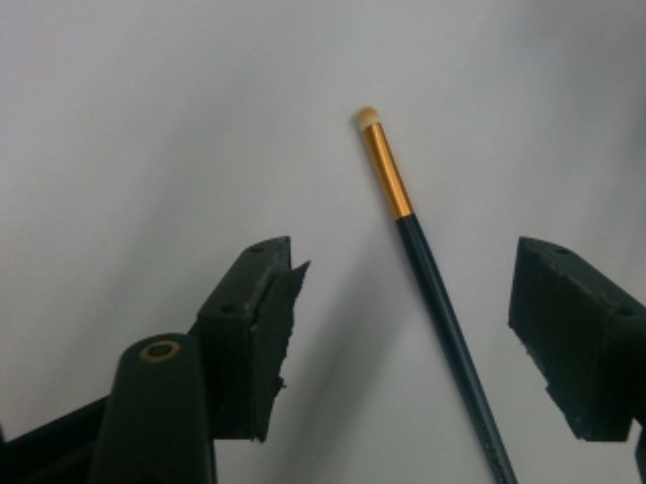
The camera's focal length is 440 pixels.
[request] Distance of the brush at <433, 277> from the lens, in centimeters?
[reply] Somewhere near 14.9 centimeters.
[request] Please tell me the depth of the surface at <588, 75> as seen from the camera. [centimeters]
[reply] Its depth is about 17.5 centimeters.
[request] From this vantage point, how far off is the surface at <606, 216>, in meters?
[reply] It's roughly 0.162 meters from the lens.
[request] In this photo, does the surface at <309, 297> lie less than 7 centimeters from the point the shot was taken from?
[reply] No
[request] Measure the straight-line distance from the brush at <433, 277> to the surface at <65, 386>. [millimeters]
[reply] Roughly 122 millimeters in a straight line.
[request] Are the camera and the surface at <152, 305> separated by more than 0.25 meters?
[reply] No
